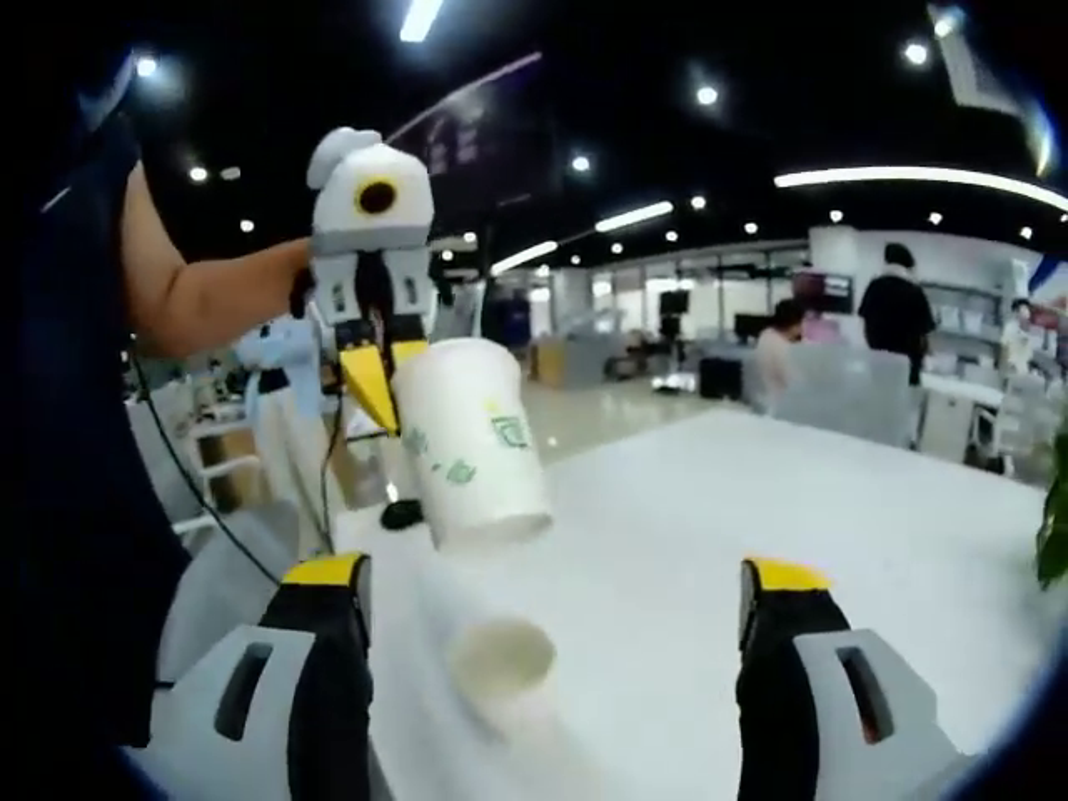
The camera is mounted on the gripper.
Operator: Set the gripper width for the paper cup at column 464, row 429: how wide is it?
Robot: 2.1 inches.
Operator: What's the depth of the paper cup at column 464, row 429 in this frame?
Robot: 5.5 inches.
